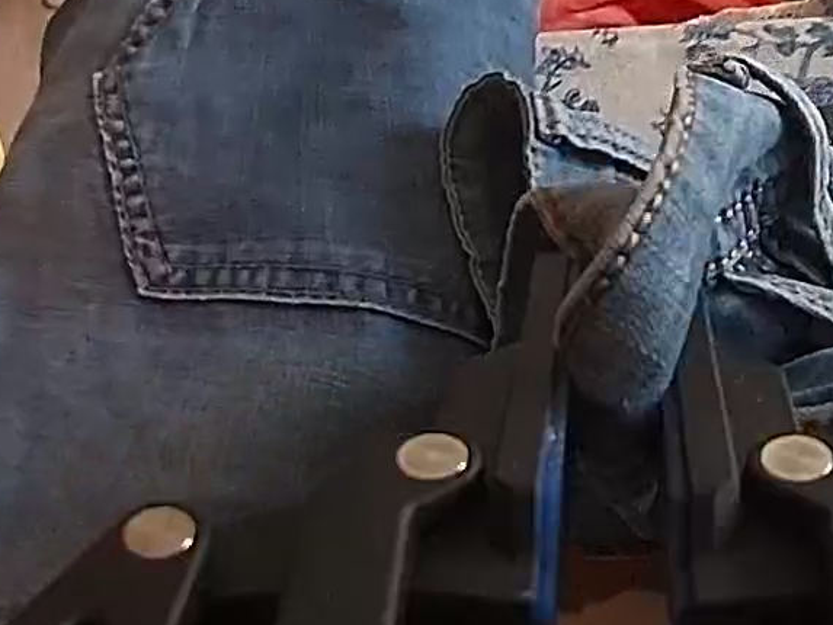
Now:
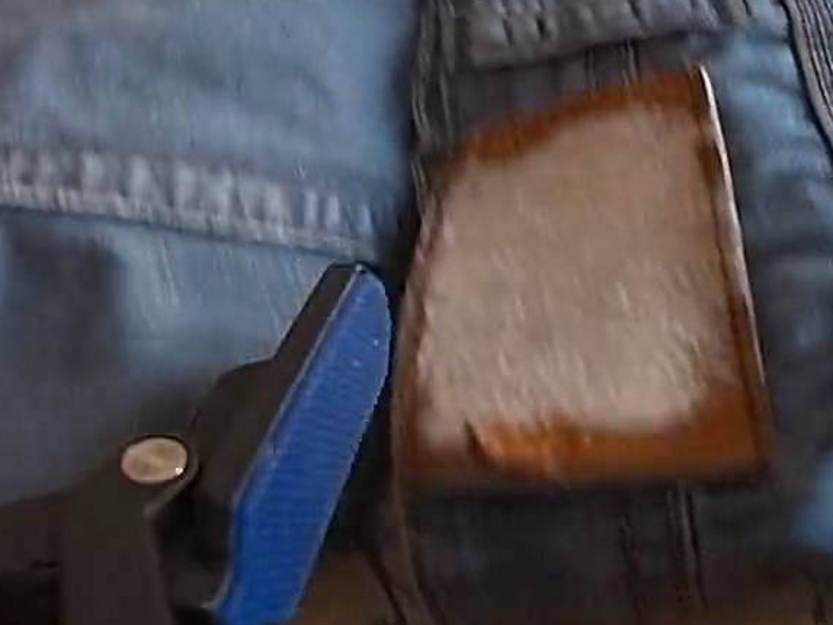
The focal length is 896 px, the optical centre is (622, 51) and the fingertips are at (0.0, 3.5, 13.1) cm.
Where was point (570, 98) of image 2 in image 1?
[616, 564]
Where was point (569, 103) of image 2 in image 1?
[614, 572]
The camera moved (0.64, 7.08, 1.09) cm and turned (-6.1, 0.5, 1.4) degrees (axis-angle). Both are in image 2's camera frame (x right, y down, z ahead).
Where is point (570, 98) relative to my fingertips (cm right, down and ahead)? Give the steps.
Match in image 1: (616, 564)
Lens distortion: too large to triangulate
Depth ≈ 16.2 cm
Right of the camera = (x − centre x) × depth ÷ focal length = (570 − 622) × 16.2 ÷ 896 = -0.9 cm
Down from the camera = (y − centre y) × depth ÷ focal length = (98 − 51) × 16.2 ÷ 896 = 0.8 cm
Offset = (right, down, depth) − fingertips = (-0.9, 0.8, 16.2) − (0.0, 3.5, 13.1) = (-0.9, -2.7, 3.1) cm
If I closed now, would that point be between the fingertips? no
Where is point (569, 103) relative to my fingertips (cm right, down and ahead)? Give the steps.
Match in image 1: (614, 572)
Lens distortion: too large to triangulate
Depth ≈ 16.2 cm
Right of the camera = (x − centre x) × depth ÷ focal length = (569 − 622) × 16.2 ÷ 896 = -1.0 cm
Down from the camera = (y − centre y) × depth ÷ focal length = (103 − 51) × 16.2 ÷ 896 = 0.9 cm
Offset = (right, down, depth) − fingertips = (-1.0, 0.9, 16.2) − (0.0, 3.5, 13.1) = (-1.0, -2.6, 3.1) cm
If I closed now, would that point be between the fingertips? no
